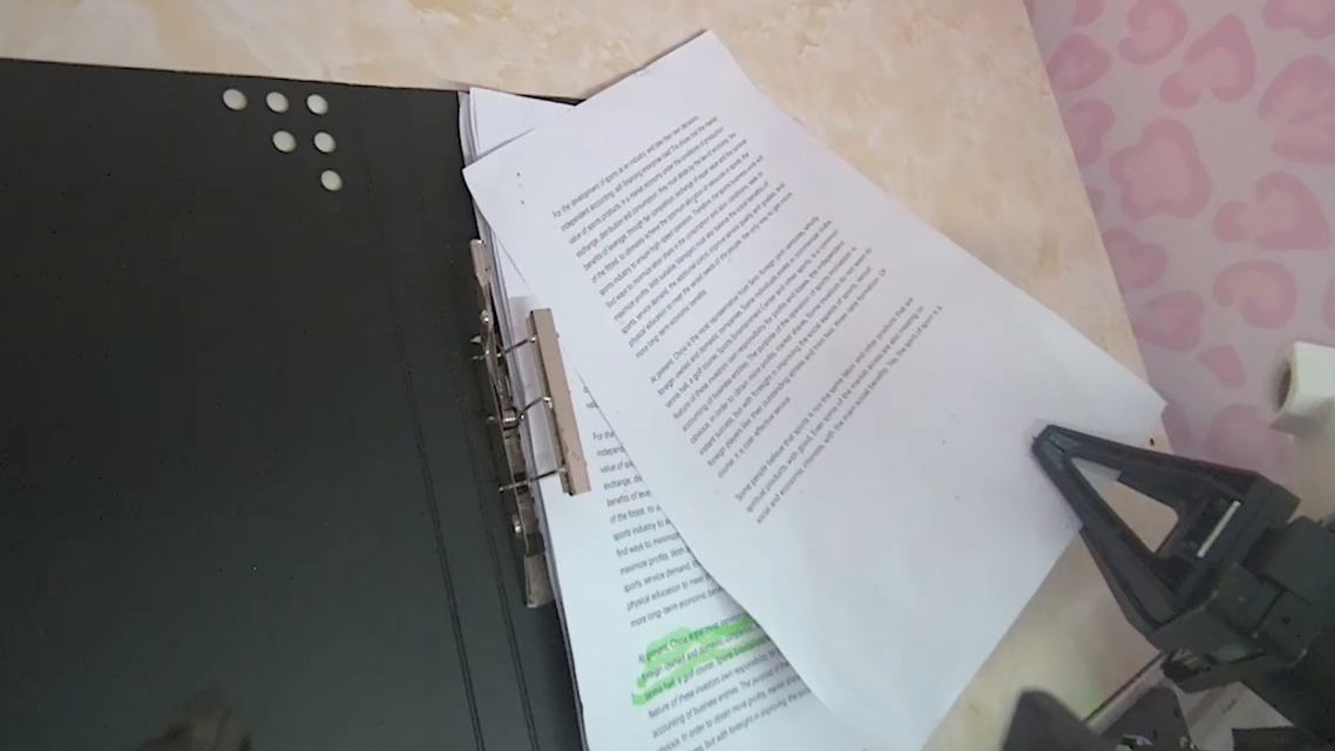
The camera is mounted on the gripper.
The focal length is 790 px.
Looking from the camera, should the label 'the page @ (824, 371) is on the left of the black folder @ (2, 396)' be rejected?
Yes.
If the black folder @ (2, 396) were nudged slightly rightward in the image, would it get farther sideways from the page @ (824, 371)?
No.
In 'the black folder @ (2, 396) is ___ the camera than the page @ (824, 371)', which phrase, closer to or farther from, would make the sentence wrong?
Farther from.
